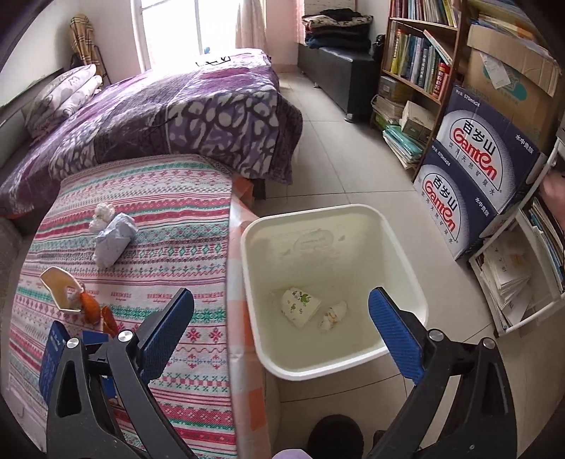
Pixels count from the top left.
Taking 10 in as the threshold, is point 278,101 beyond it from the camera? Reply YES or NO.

YES

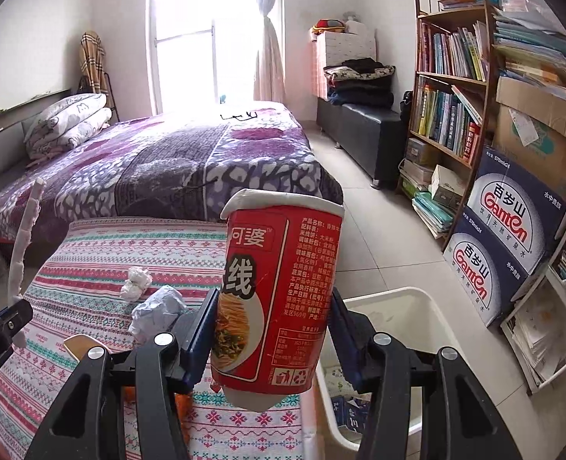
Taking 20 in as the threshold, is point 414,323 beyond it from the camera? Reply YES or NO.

NO

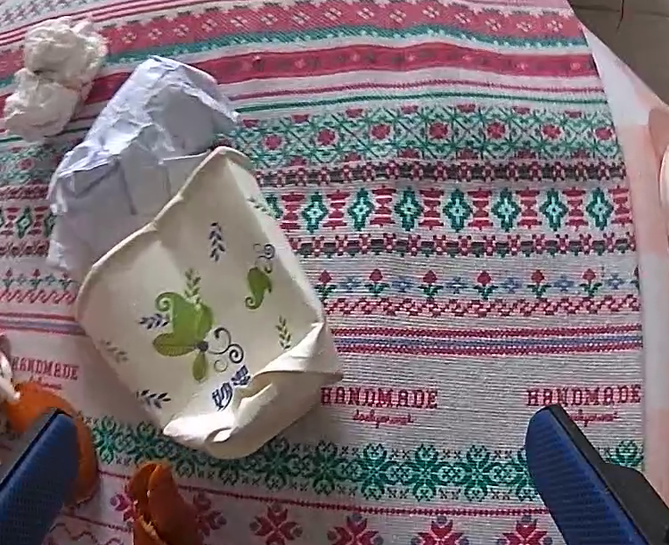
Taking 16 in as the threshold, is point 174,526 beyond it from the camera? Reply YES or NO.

NO

